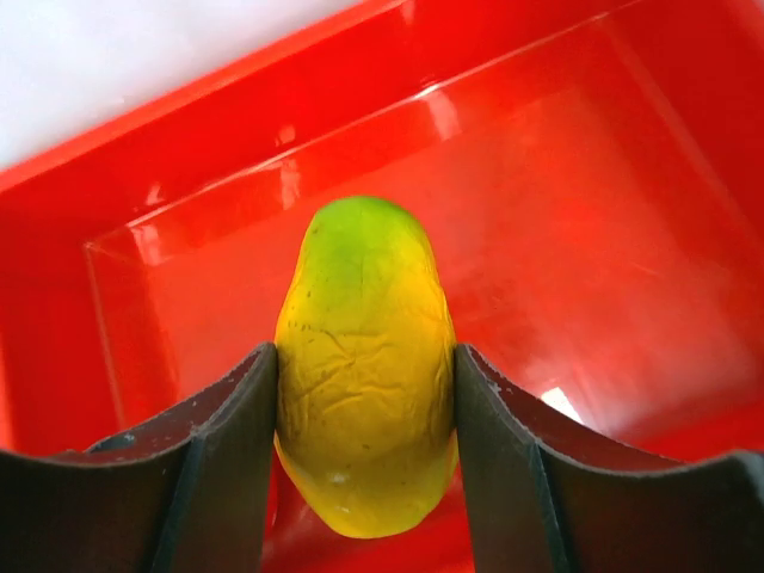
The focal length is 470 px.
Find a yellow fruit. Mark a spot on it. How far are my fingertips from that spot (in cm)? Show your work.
Where the fingertips would meet: pixel (370, 354), depth ~ 14.9 cm
Yellow fruit: pixel (364, 331), depth ~ 12.3 cm
Ahead = object depth - fingertip depth = 12.3 - 14.9 = -2.6 cm
Right of the fingertips ~ -0.1 cm
Down from the fingertips ~ -1.0 cm
Distance = sqrt(ahead**2 + right**2 + down**2) = sqrt((-2.6)**2 + (-0.1)**2 + (-1.0)**2) = 2.8 cm
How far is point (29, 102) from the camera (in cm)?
26.4
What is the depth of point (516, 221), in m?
0.29
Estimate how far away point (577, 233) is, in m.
0.28
